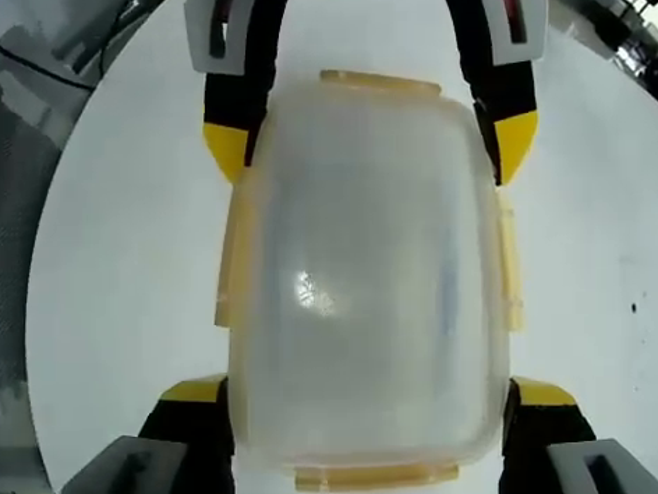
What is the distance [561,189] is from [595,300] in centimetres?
10.7

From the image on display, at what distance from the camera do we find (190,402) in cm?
7.8

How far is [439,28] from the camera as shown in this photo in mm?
260

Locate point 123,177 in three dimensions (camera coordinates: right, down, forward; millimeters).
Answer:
(-169, -56, 194)

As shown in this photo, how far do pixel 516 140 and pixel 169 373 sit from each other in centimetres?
22.5

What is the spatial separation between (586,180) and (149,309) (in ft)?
1.29

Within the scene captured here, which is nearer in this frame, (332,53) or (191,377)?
(191,377)

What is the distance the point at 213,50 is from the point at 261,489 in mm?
224

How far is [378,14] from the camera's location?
26.1 centimetres

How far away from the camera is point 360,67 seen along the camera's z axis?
0.750ft

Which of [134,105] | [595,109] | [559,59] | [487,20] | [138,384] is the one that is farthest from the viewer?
[559,59]

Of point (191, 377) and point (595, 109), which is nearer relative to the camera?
point (191, 377)

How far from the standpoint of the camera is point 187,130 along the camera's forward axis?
20.5 centimetres

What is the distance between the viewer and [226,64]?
0.273 feet

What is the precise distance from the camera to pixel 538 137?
0.22 meters

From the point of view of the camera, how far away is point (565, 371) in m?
0.16

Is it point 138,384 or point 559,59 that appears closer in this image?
point 138,384

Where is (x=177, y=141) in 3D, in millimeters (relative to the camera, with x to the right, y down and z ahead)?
(-122, -83, 202)

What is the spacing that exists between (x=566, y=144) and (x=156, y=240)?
38.0 cm

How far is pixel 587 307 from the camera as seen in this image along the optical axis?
172mm

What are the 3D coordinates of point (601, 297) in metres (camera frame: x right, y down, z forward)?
(0.239, 0.045, 0.175)

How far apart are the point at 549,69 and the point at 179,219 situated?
46.1cm

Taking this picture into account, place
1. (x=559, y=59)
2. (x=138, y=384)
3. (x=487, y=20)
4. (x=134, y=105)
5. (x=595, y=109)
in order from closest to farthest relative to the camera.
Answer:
(x=487, y=20)
(x=138, y=384)
(x=134, y=105)
(x=595, y=109)
(x=559, y=59)
